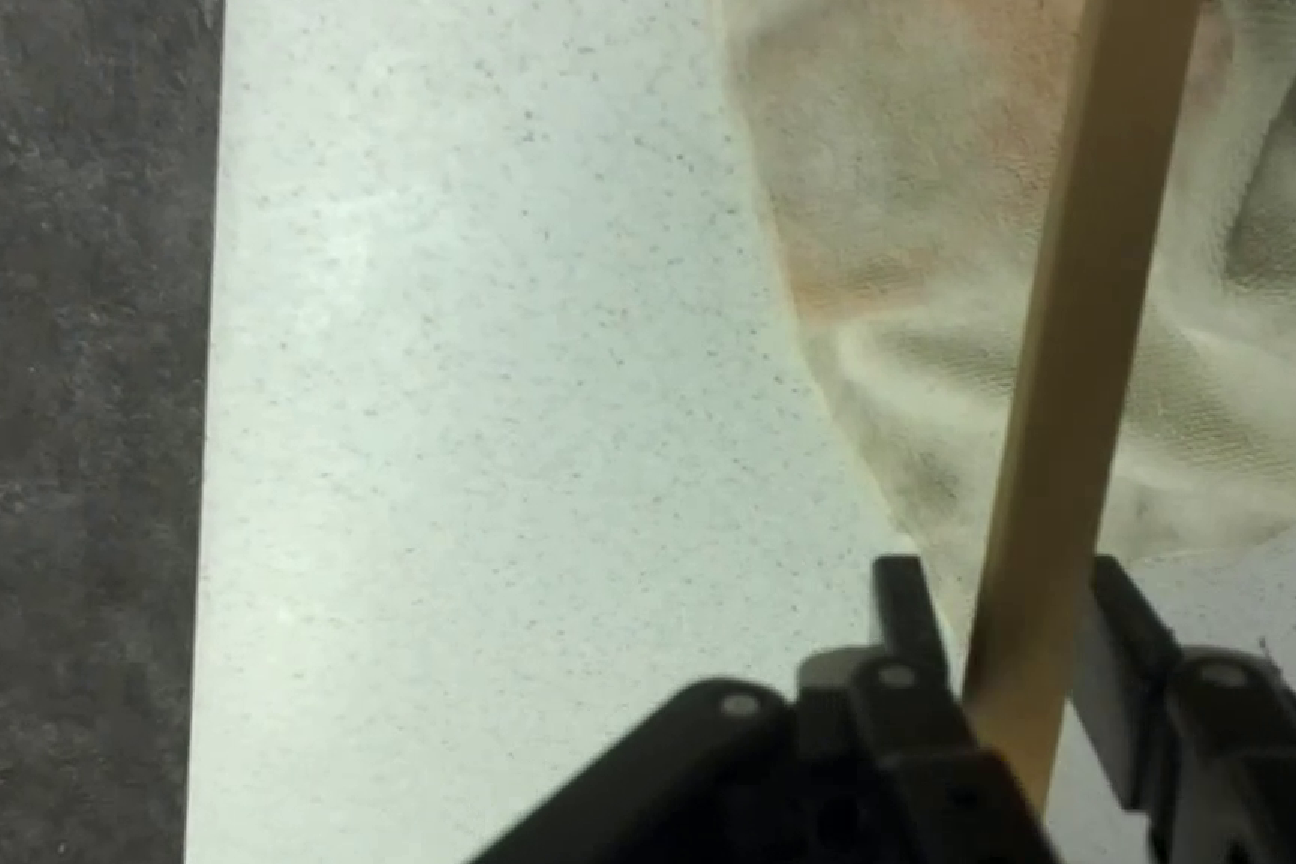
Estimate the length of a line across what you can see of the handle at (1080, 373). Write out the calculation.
Real size ~ 1.5 cm
Edge pixels: (1020, 363), (1127, 382)
Size in pixels = sqrt((1127 - 1020)**2 + (382 - 363)**2) = 109 px
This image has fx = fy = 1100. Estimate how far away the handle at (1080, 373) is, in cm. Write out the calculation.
Distance = focal length * real size / size in pixels = 1100 * 1.5 / 109 = 15.1 cm
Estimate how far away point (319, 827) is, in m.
0.485
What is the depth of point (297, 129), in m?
0.281
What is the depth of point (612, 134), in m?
0.280
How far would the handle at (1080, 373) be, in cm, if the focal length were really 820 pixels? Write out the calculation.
Distance = focal length * real size / size in pixels = 820 * 1.5 / 109 = 11.3 cm
